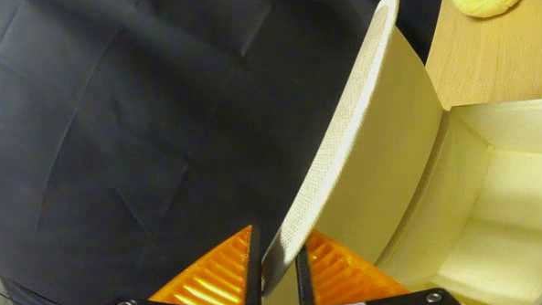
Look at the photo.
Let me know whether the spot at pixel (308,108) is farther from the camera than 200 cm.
no
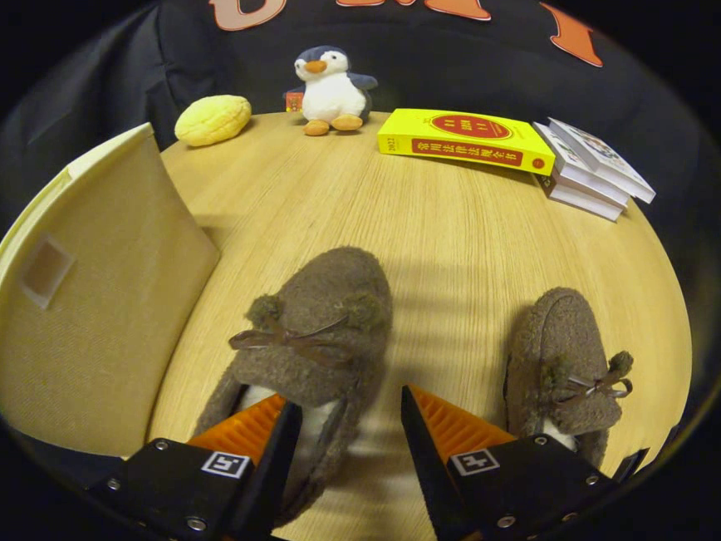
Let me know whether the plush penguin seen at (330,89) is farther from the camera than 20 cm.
yes
